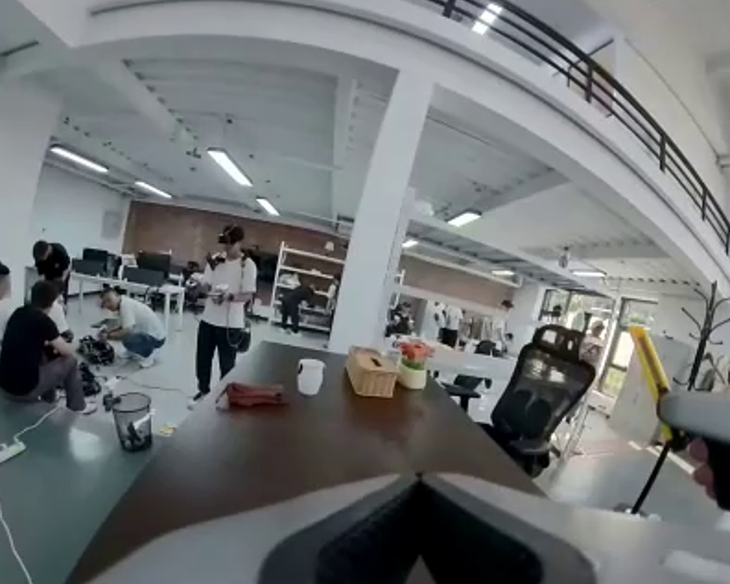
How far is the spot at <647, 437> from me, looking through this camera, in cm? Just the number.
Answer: 246.1
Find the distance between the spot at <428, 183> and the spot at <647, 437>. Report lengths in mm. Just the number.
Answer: 4901
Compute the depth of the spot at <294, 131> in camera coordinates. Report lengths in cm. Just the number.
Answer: 281.4
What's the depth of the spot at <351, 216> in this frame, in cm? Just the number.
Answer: 491.6
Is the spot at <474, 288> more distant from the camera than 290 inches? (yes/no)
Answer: No
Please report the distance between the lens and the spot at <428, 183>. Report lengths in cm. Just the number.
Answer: 323.9
